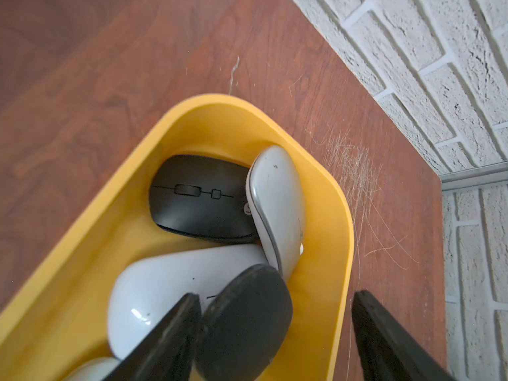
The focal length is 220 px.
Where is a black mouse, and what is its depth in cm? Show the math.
Location: (198, 197)
Opposite edges: (199, 237), (213, 158)
Apparent size = √((213 − 199)² + (237 − 158)²) = 80 px
True size ≈ 5.5 cm
Depth = focal length × true size ÷ apparent size = 220 × 5.5 ÷ 80 = 15.1 cm
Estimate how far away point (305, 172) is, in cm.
18.2
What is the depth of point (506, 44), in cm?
31.1
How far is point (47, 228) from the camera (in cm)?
12.7
